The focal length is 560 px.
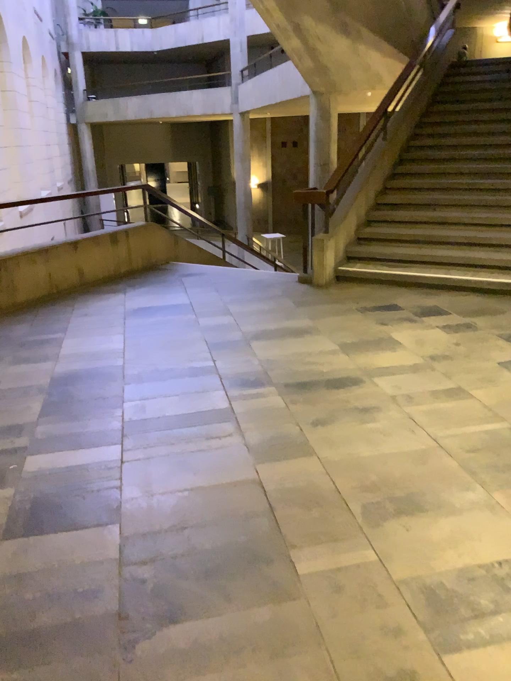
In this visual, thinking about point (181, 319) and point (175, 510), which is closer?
point (175, 510)

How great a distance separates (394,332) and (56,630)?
10.3 feet

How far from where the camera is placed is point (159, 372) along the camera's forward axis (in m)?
3.67

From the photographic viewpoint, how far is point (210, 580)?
6.35 feet

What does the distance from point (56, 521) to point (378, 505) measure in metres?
1.30

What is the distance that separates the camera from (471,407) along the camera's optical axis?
308 centimetres

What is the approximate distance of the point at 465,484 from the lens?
2.42 m

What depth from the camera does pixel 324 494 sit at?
238 centimetres

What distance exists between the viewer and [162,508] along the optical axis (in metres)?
2.33

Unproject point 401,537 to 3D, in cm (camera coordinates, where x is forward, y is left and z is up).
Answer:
(212, -55, -77)

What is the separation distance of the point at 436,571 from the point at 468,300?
11.3 feet

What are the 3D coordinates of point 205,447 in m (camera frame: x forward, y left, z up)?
(2.79, 0.24, -0.56)

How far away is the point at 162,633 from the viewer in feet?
5.69

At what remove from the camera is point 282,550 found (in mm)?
2064

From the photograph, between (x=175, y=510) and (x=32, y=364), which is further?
(x=32, y=364)

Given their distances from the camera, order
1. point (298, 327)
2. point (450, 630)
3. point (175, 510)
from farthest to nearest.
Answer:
point (298, 327)
point (175, 510)
point (450, 630)

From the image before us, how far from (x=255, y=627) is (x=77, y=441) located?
1473 millimetres

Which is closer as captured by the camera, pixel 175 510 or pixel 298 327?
pixel 175 510

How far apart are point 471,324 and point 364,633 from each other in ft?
10.2

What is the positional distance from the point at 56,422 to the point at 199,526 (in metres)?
1.22

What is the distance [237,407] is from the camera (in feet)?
10.4

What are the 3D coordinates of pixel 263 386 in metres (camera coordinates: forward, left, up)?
(3.43, -0.06, -0.32)

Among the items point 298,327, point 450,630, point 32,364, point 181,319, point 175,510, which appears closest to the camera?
point 450,630
